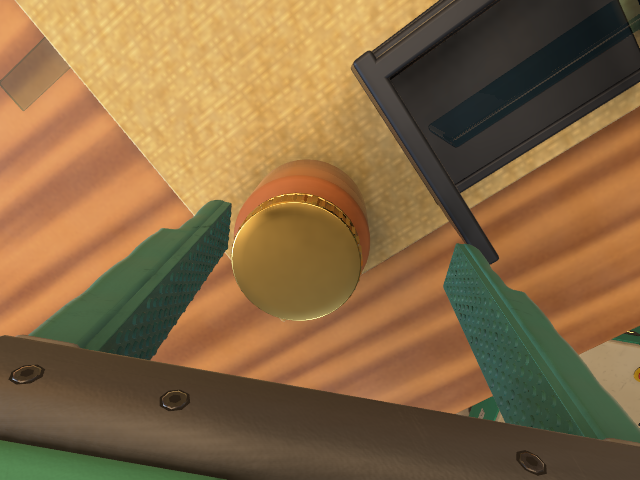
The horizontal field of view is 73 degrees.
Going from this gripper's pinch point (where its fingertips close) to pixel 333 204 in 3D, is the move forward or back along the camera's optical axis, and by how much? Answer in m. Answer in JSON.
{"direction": "forward", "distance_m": 0.045}

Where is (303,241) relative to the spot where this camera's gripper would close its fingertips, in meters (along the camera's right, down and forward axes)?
(-0.019, -0.002, 0.036)

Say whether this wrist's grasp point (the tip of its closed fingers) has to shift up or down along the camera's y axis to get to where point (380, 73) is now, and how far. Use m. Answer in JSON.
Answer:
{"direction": "up", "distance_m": 0.076}

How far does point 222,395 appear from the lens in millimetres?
72

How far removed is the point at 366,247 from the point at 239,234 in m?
0.082

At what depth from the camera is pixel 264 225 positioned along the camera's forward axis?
0.795 feet

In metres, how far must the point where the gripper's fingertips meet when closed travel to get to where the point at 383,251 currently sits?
0.138

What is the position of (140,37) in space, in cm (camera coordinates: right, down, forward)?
(-12.2, -13.8, 29.4)

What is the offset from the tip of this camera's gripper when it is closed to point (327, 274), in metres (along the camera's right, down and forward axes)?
(-0.005, 0.017, 0.043)

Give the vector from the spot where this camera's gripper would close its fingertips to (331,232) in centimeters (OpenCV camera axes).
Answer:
(-0.3, -0.7, 3.4)

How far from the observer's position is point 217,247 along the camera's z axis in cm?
18.9

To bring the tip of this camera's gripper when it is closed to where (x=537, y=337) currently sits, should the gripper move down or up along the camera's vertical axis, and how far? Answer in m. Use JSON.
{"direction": "down", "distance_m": 0.027}

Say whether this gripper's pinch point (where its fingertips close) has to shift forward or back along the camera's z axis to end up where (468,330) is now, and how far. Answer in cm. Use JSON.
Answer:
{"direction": "back", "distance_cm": 4.0}

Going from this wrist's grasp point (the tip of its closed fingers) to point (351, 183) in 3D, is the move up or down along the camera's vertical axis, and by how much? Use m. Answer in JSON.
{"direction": "up", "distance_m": 0.043}

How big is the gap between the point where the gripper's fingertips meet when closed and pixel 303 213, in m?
0.040

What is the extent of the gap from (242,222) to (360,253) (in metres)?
0.078

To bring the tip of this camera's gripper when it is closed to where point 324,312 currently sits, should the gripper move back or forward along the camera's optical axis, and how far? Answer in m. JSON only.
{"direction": "forward", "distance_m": 0.052}

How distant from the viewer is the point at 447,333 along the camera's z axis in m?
0.375

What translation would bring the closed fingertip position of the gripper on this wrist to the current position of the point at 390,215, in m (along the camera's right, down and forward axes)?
(0.044, -0.021, 0.121)

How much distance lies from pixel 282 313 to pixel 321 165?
10.8 cm
